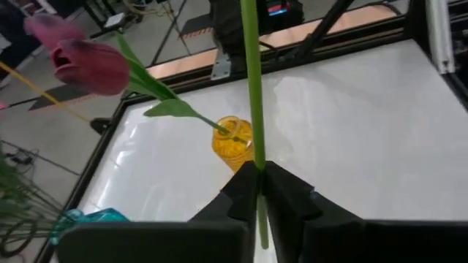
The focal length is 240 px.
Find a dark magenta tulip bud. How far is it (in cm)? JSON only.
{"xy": [91, 66], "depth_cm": 15.0}
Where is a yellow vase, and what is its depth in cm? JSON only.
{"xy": [235, 150], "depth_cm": 35.3}
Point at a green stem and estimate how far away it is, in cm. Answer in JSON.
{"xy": [252, 32], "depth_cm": 7.8}
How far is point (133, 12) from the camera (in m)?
4.195
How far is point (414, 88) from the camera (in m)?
0.403
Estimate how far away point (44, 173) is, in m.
2.238
